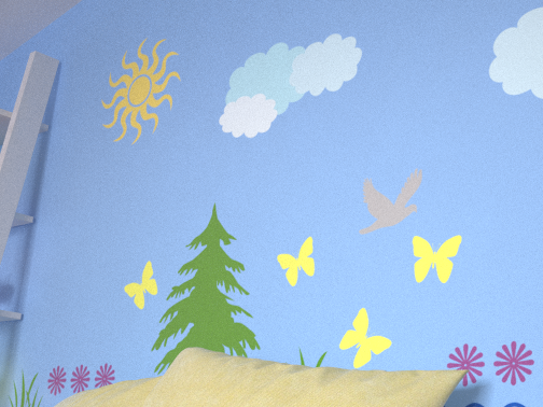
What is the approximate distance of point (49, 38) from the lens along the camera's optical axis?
2908mm

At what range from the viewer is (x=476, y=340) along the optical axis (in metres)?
1.65

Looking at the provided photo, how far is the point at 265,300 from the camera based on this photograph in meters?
2.04

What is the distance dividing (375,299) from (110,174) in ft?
3.17

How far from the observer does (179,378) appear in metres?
1.72

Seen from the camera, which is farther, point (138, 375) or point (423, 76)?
point (138, 375)

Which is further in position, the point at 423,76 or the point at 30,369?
the point at 30,369

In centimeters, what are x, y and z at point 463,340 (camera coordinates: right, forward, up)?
(34, 167, -25)

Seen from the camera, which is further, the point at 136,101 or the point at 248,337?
the point at 136,101

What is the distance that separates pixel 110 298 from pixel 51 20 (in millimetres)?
953

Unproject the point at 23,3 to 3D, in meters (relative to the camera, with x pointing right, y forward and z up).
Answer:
(-0.70, 2.83, 0.57)

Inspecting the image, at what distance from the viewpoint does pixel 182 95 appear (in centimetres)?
240

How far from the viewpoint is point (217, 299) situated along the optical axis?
7.02 ft

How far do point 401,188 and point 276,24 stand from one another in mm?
588

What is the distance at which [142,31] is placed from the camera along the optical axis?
2.59m

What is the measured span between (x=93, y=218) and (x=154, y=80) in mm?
391

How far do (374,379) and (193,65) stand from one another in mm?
1129

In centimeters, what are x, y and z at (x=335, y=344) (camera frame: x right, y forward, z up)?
(13, 187, -28)

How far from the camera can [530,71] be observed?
1.71 m

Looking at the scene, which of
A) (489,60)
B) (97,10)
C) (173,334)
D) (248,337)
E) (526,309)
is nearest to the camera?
(526,309)

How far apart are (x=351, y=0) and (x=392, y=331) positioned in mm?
742

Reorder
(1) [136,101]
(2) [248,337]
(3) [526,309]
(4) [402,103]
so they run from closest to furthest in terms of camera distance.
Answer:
(3) [526,309] → (4) [402,103] → (2) [248,337] → (1) [136,101]

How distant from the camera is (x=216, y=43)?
236 cm
